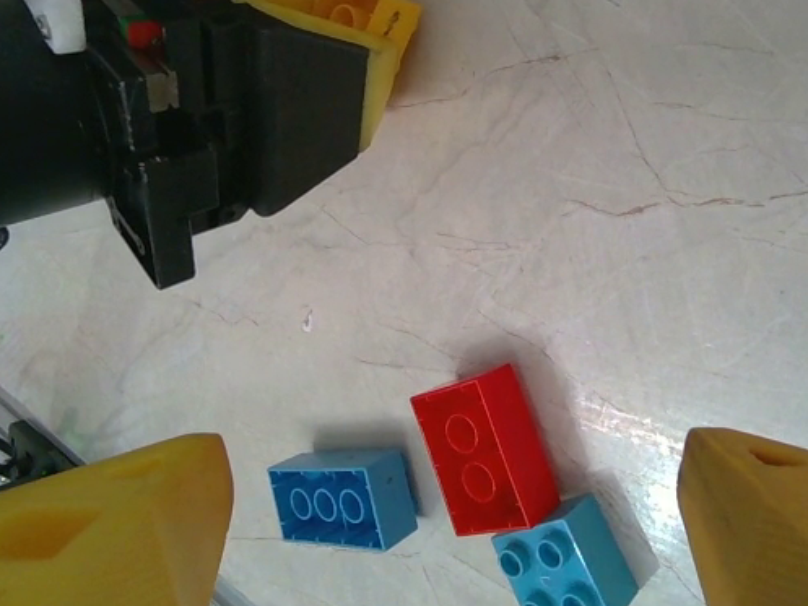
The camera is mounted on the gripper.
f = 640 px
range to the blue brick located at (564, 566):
7.5 inches
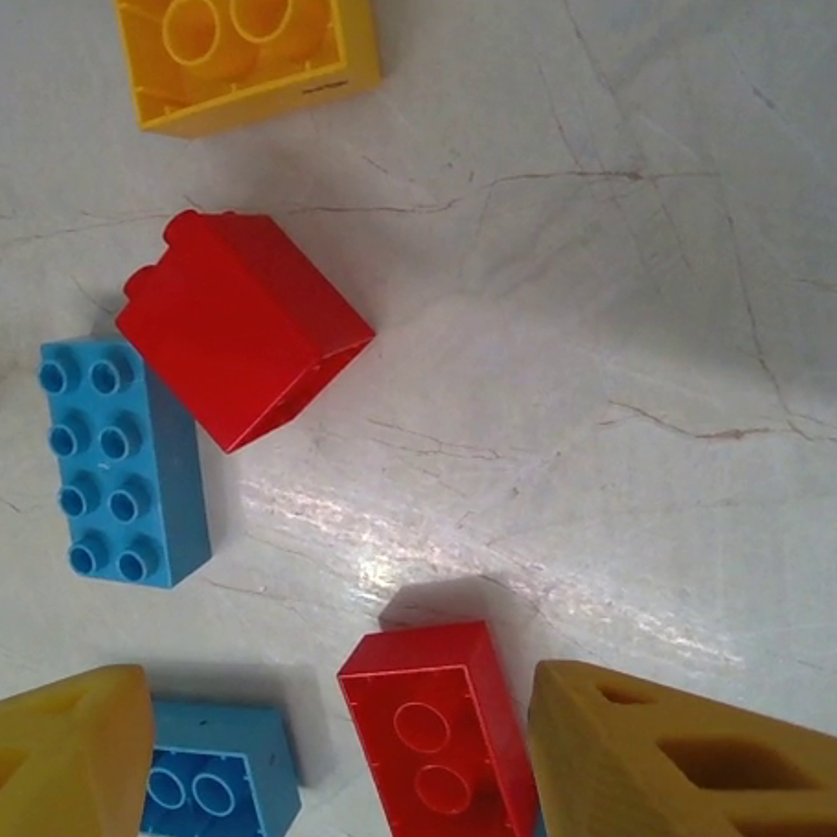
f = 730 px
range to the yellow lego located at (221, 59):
5.6 inches
